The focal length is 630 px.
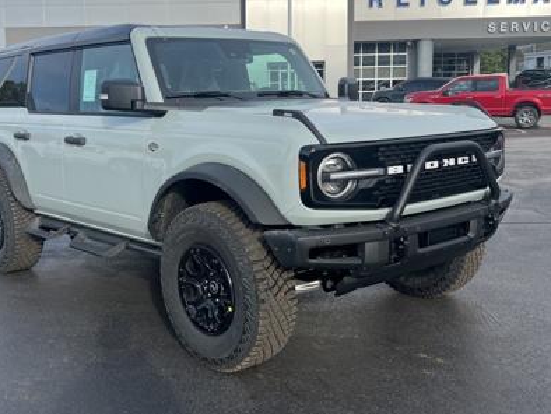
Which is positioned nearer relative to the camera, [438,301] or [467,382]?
[467,382]

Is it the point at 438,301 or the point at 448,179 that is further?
the point at 438,301

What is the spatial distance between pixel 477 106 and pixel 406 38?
1274 inches

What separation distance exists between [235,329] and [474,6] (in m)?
34.9

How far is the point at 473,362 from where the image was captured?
4014mm

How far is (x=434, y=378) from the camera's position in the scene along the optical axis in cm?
381

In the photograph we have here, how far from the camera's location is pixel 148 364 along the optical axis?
158 inches

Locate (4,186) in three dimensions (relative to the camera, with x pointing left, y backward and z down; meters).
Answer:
(2.48, -5.74, -0.19)

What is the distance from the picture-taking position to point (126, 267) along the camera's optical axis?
241 inches

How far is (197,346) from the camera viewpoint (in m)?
3.94

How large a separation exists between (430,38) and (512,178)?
25798mm

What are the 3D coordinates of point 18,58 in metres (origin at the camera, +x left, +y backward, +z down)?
(2.42, -5.88, -1.41)

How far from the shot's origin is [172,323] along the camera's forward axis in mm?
4142

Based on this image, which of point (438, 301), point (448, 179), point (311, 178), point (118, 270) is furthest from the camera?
point (118, 270)

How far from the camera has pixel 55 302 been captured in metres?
5.20

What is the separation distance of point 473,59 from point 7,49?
43.2m

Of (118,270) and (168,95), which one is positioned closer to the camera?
(168,95)

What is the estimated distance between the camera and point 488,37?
34908 millimetres

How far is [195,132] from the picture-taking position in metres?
3.90

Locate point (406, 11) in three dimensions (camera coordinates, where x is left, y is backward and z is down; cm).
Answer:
(-732, -3513, -1093)

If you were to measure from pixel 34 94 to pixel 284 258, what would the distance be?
11.1 feet

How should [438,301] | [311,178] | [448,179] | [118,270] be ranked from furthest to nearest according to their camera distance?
[118,270]
[438,301]
[448,179]
[311,178]

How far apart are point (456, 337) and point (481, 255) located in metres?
0.82
